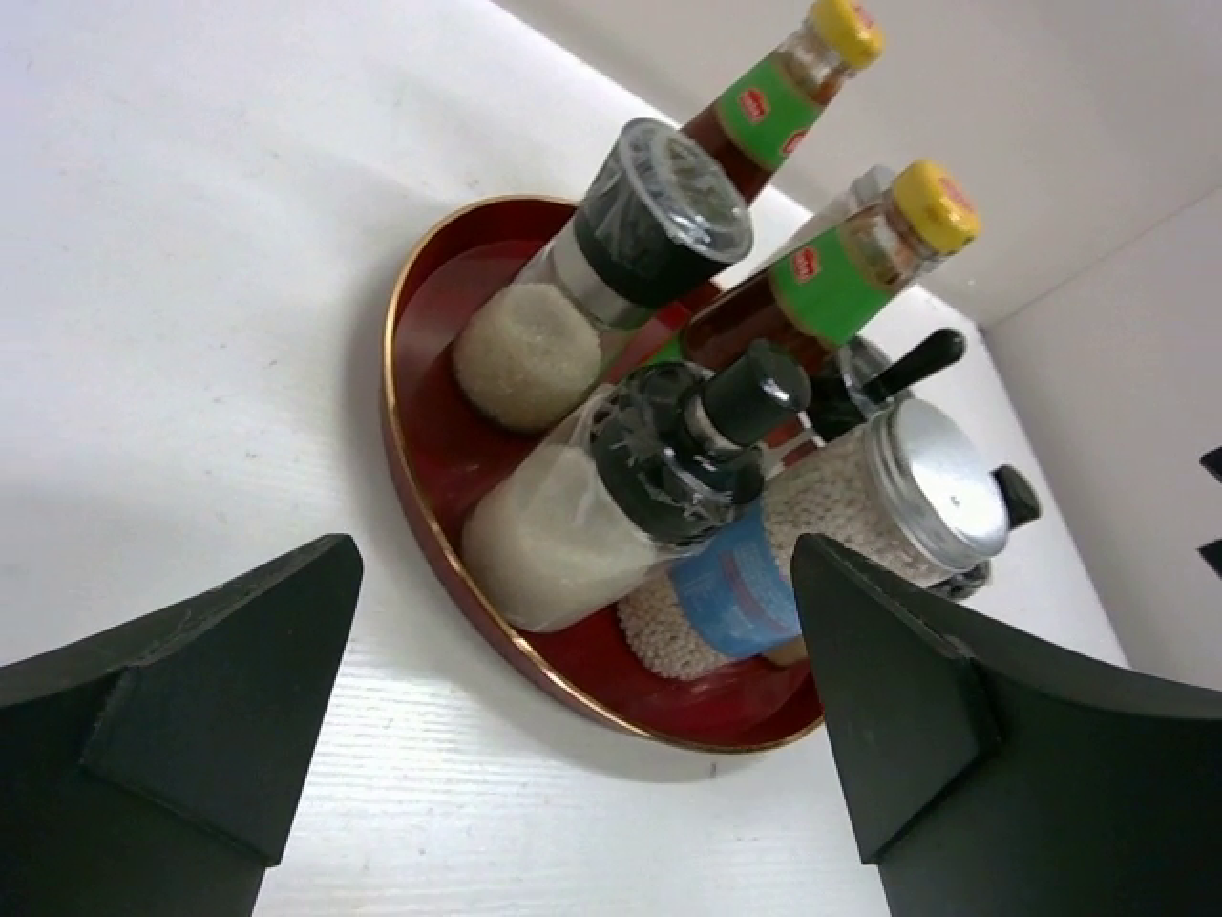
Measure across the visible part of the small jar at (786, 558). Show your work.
Actual span: about 15.5 cm
Endpoints: (629, 638), (982, 461)
Span in the image = sqrt((982 - 629)^2 + (638 - 461)^2) = 395 px
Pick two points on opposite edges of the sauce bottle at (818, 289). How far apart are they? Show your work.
Actual span: about 3.8 cm
Endpoints: (790, 249), (850, 336)
Span in the image = sqrt((850 - 790)^2 + (336 - 249)^2) = 106 px
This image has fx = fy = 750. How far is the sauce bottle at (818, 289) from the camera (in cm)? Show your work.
Depth = focal length * actual span / span in the image = 750 * 3.8 / 106 = 26.9 cm
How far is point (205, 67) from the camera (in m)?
0.33
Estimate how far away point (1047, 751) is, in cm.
6.6
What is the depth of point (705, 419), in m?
0.22
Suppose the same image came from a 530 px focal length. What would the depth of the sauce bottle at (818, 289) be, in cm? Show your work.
Depth = focal length * actual span / span in the image = 530 * 3.8 / 106 = 19.0 cm
